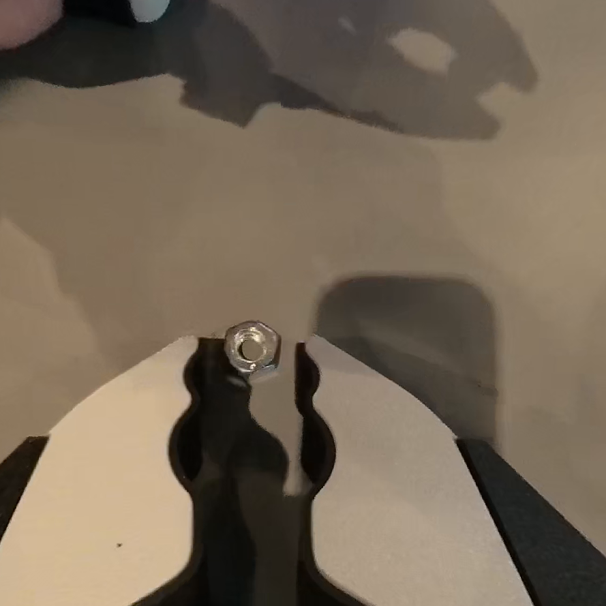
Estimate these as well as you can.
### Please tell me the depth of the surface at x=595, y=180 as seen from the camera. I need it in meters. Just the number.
0.176

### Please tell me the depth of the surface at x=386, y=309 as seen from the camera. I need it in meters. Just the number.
0.154

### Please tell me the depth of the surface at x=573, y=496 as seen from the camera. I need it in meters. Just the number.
0.136

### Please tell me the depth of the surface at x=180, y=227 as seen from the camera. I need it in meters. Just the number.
0.160

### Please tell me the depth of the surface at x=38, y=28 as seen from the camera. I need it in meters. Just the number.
0.158

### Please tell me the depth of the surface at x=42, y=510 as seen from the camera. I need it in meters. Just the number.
0.072

